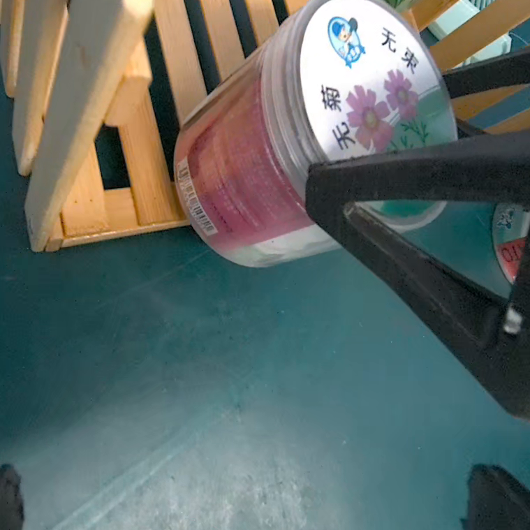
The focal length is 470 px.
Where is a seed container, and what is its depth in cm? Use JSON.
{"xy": [306, 125], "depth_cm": 14.3}
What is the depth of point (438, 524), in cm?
27.5
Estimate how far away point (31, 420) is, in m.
0.19
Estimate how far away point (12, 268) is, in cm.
20.2
